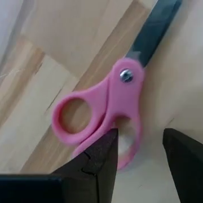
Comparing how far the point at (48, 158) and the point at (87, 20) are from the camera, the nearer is the point at (87, 20).
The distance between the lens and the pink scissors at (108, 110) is 10 centimetres.
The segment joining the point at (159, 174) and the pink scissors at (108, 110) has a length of 5 centimetres.
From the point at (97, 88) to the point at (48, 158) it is 6 centimetres.
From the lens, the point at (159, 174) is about 10 centimetres away.
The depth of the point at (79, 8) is 9 centimetres.
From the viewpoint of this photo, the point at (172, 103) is 9 centimetres away.
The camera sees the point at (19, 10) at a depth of 10 centimetres.
